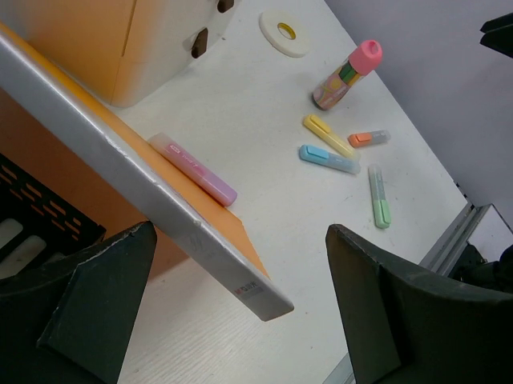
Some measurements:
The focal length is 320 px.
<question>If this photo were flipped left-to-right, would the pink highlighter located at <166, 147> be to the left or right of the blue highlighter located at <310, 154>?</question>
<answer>Right.</answer>
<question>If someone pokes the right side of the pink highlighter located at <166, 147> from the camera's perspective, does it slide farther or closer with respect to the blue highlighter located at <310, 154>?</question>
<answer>Farther.</answer>
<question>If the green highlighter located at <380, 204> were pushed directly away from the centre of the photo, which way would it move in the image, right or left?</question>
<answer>Right.</answer>
